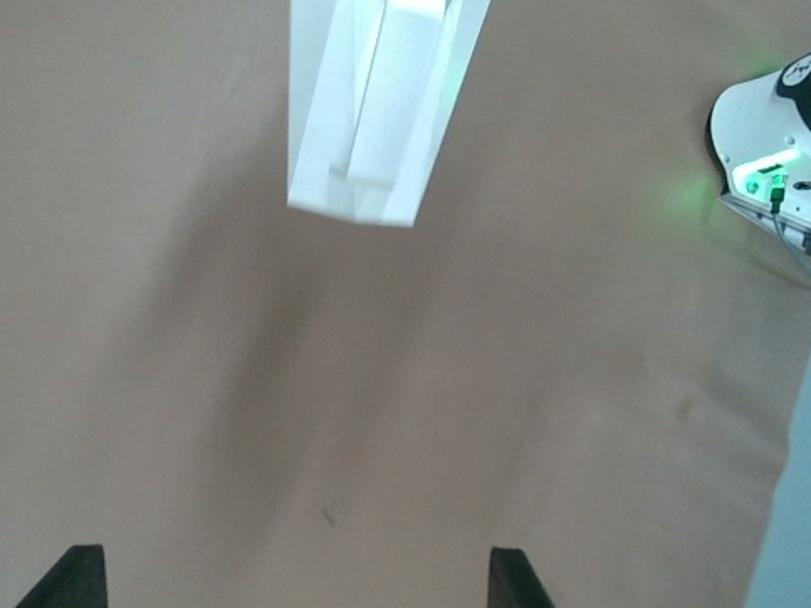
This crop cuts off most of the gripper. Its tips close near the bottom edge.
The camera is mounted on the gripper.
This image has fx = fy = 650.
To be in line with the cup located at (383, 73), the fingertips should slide 1.3 in right.
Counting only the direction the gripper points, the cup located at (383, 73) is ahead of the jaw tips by 6.4 in.
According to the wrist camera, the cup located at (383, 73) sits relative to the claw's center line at 7.0 in up.
